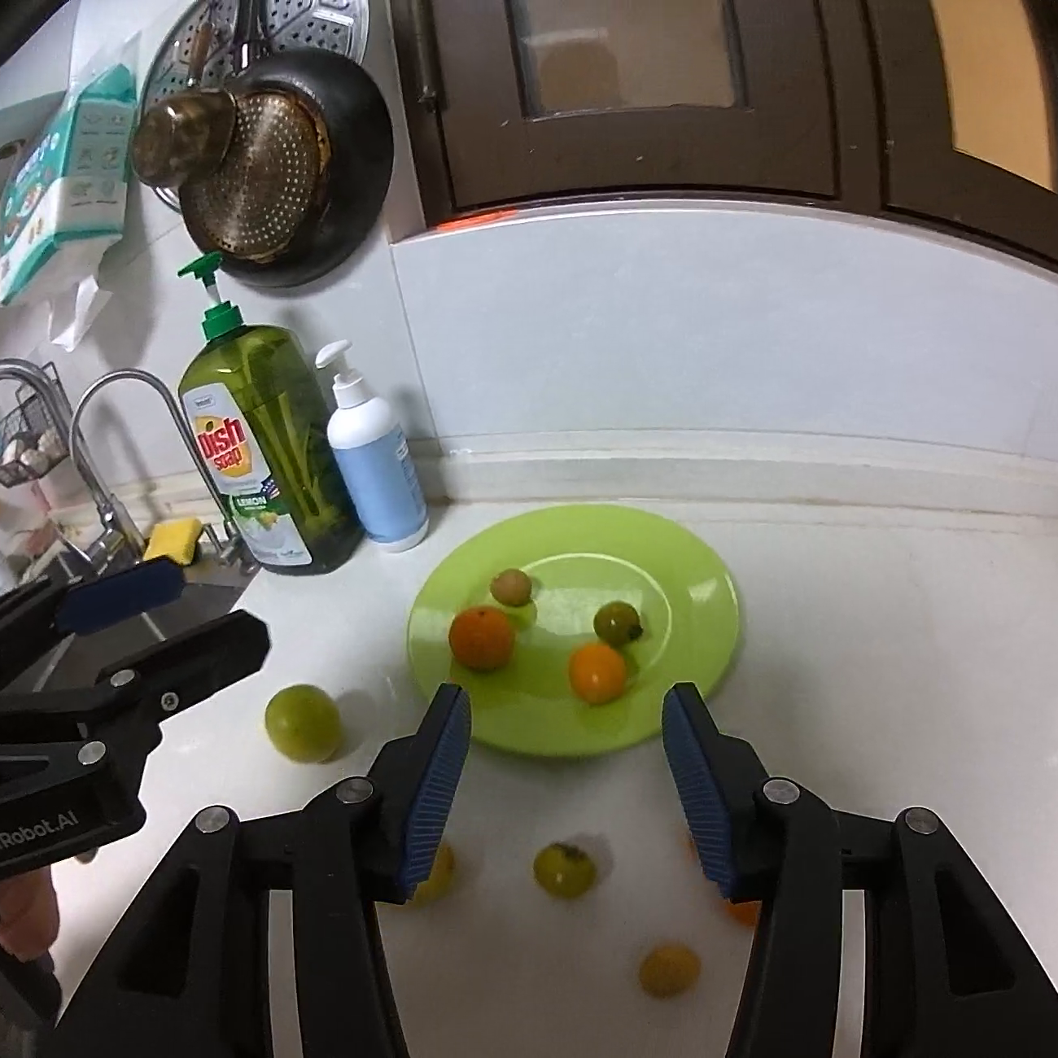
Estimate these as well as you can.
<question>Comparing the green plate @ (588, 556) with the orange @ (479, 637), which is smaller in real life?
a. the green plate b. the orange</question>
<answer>b</answer>
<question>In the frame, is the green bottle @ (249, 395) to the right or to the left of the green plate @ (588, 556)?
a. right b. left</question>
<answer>b</answer>
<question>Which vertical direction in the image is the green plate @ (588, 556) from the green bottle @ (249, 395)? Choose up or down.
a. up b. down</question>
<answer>b</answer>
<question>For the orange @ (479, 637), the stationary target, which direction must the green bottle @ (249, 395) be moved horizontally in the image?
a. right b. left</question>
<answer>a</answer>
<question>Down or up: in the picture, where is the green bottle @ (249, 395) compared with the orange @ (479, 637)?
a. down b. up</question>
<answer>b</answer>
